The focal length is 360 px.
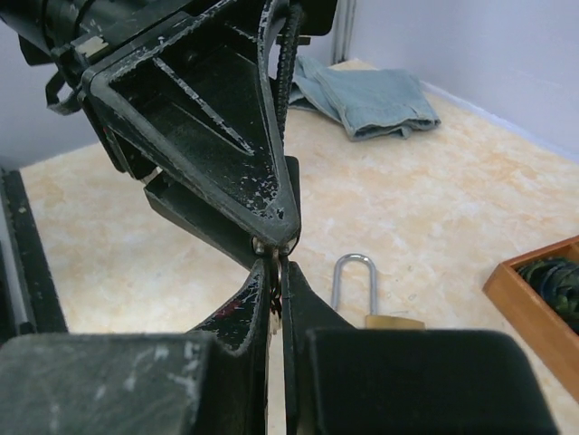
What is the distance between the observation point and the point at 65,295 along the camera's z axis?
1.248 ft

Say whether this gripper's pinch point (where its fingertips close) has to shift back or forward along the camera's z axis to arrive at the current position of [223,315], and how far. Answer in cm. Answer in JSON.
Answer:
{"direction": "back", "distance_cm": 6.1}

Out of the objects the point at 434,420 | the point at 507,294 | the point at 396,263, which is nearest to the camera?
the point at 434,420

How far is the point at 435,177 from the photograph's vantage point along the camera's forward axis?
51.7 cm

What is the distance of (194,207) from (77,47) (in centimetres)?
7.2

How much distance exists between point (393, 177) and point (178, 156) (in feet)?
1.447

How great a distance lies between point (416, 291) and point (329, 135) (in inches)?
12.25

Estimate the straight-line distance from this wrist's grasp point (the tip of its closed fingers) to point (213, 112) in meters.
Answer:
0.067

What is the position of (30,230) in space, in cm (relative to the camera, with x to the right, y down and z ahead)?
(-33.5, 1.3, 45.3)

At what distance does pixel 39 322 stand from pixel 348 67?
73.0 centimetres

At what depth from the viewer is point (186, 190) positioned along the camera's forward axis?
0.161m

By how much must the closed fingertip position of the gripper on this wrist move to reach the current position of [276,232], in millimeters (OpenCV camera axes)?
(-1, -16, -30)

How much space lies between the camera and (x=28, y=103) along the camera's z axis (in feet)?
1.807

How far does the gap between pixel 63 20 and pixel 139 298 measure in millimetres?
287

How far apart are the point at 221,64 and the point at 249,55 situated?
0.012 meters

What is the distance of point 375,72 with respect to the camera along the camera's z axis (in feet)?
2.293

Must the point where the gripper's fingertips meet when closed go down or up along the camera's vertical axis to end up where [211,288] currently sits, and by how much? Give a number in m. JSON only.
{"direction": "down", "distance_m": 0.054}

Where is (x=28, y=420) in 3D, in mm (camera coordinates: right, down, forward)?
(-22, 17, 29)

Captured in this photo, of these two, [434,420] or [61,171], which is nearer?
[434,420]

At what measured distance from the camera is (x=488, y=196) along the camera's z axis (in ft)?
1.605

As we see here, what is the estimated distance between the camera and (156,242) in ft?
1.415

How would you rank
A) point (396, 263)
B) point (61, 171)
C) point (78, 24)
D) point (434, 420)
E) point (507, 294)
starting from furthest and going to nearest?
point (61, 171), point (396, 263), point (507, 294), point (78, 24), point (434, 420)

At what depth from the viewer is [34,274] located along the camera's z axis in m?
0.405

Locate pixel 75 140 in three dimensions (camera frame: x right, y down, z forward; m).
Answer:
(-0.378, -0.140, 0.621)

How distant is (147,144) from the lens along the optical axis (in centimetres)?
12.2

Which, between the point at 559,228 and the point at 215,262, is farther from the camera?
the point at 559,228

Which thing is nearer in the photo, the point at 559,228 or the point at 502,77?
the point at 559,228
